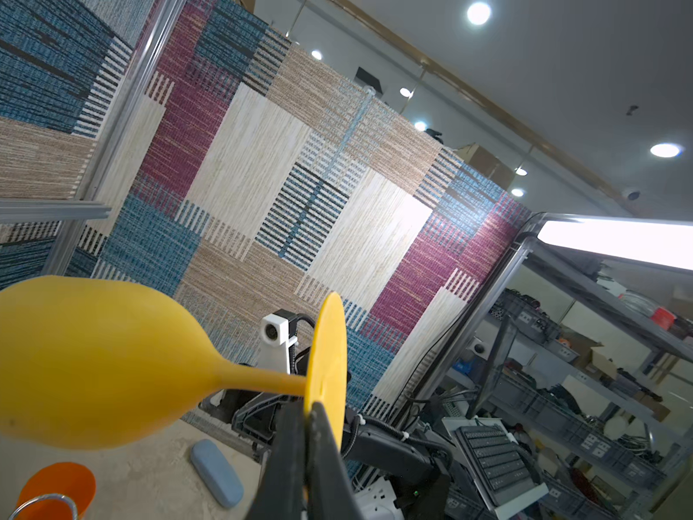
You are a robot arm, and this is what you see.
quick q: the spot at x=399, y=336 under 1.2 m from the cam? Yes or no? -> Yes
Give me the range from the camera to the spot at x=246, y=128. [meters] -> 0.676
Is it the case that the spot at x=638, y=184 lies farther from the camera than the spot at x=428, y=267? Yes or no? -> Yes
